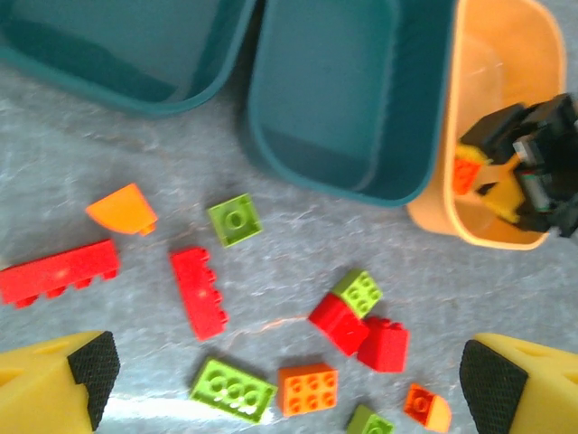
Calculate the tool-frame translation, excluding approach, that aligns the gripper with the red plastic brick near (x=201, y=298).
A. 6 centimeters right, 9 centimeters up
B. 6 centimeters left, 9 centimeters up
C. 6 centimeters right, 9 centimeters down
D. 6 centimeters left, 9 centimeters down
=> D
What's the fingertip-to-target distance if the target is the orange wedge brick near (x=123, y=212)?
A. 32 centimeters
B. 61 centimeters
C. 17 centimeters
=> C
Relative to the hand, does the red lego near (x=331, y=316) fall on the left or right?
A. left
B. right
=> B
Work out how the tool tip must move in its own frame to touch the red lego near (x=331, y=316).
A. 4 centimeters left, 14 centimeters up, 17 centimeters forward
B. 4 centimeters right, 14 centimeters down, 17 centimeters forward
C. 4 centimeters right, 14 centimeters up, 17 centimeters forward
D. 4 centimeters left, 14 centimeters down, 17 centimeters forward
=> B
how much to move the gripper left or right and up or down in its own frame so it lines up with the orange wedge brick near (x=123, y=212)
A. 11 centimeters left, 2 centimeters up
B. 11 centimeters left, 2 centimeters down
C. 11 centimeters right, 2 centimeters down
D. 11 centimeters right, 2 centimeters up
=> B
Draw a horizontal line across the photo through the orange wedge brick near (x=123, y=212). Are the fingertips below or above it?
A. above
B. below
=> B
